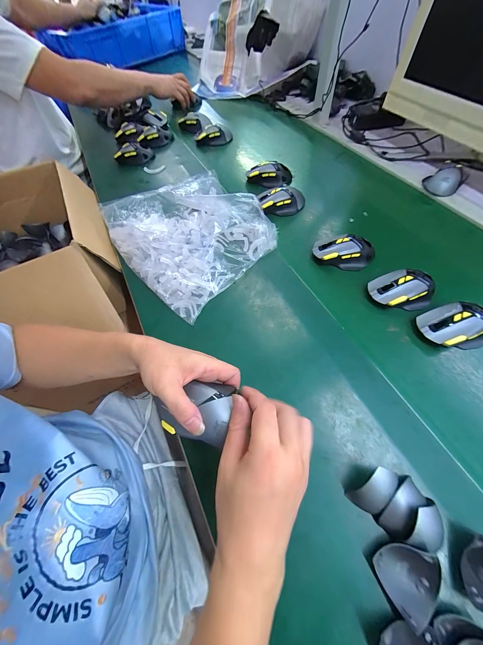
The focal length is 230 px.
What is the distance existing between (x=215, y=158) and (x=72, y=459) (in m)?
0.814

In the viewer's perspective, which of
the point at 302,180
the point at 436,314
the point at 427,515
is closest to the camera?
the point at 427,515

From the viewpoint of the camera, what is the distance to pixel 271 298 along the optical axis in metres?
0.424

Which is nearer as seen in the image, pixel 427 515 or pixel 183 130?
pixel 427 515

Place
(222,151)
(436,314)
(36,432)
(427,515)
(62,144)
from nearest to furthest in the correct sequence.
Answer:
(427,515), (36,432), (436,314), (222,151), (62,144)

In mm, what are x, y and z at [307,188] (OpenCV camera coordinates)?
(183, -370, 624)

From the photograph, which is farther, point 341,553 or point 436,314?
point 436,314

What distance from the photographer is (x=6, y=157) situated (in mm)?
780

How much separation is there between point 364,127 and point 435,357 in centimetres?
73.6

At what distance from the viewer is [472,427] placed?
1.014 feet

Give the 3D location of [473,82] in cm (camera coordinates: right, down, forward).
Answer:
(67.5, -69.7, 65.7)

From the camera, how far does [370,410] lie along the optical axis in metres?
0.316

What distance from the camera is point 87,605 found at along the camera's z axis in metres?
0.218

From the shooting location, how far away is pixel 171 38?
1359mm

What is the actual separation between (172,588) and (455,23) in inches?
48.98

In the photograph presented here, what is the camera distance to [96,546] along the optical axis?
0.831 feet

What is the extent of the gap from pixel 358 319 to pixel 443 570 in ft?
1.009

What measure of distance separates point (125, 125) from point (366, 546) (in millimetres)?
1162

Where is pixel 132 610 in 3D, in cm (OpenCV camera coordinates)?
(-14.1, 37.3, 29.2)

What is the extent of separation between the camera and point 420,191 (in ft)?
1.713

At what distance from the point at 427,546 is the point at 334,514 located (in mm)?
86

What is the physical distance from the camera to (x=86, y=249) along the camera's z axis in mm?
431
